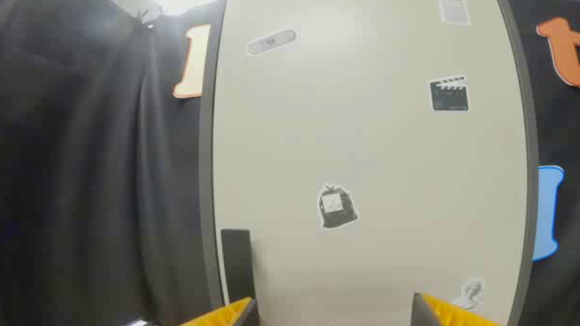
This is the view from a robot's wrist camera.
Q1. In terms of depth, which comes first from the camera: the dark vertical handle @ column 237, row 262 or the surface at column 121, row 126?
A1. dark vertical handle @ column 237, row 262

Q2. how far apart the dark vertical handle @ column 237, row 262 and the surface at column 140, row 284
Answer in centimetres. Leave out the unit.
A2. 88.3

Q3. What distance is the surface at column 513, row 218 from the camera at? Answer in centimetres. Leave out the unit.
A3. 26.5

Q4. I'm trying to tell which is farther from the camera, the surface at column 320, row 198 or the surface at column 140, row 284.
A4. surface at column 140, row 284

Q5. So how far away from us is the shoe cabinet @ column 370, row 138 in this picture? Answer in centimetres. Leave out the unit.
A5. 30.1

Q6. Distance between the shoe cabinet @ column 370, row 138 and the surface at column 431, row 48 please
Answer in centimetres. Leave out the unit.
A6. 13.8

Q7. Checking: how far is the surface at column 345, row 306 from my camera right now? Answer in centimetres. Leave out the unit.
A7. 29.6

